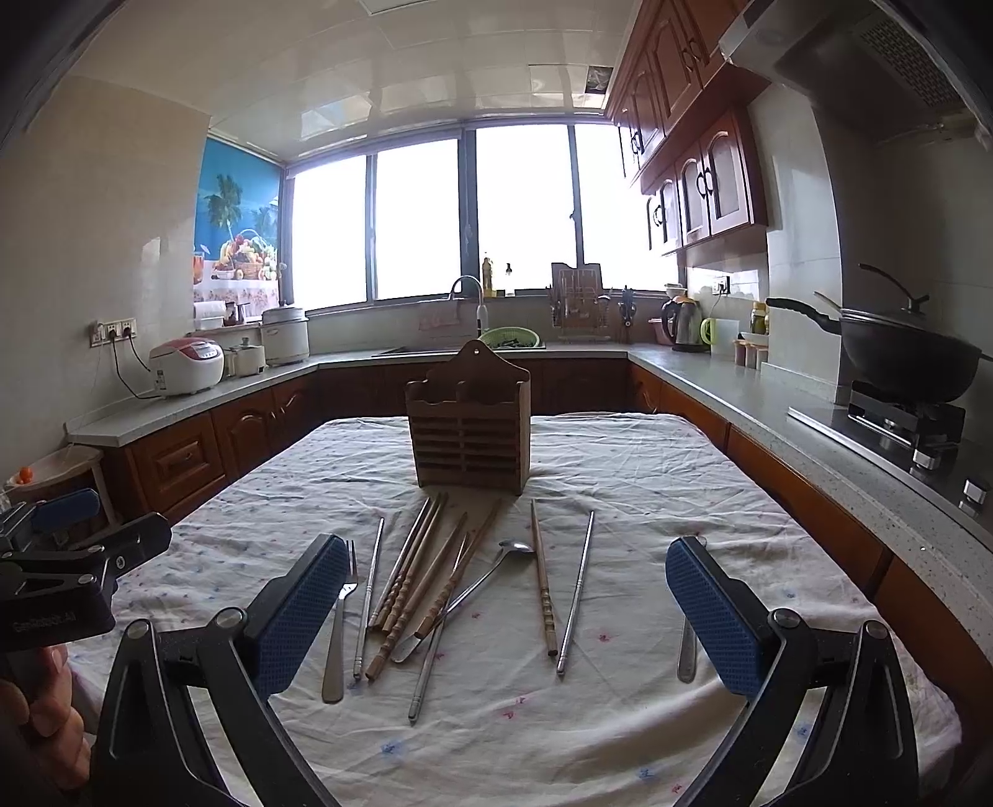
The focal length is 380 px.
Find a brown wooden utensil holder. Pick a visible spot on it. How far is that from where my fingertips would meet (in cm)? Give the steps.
Where the fingertips would meet: at (507, 531), depth ≈ 12.9 cm
Brown wooden utensil holder: at (470, 410), depth ≈ 45.5 cm
Ahead = object depth - fingertip depth = 45.5 - 12.9 = 32.6 cm
Right of the fingertips ≈ -4.1 cm
Down from the fingertips ≈ -5.5 cm
Total distance = √(ahead² + right² + down²) = √(32.6² + (-4.1)² + (-5.5)²) = 33.3 cm
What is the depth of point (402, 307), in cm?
211.1
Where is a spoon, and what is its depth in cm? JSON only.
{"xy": [508, 547], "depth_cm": 34.6}
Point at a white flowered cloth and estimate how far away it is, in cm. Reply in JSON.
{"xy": [501, 732], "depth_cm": 16.8}
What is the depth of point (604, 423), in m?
0.720
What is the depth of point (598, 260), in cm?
211.4
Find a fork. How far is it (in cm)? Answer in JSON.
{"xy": [332, 690], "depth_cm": 18.9}
